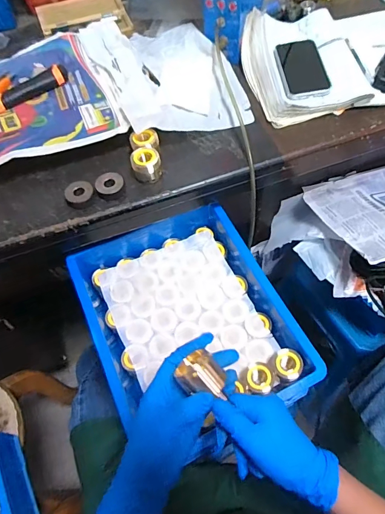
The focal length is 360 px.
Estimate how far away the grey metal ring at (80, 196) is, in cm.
51.7
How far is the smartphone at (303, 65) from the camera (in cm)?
62.6
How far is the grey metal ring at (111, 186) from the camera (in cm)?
52.5
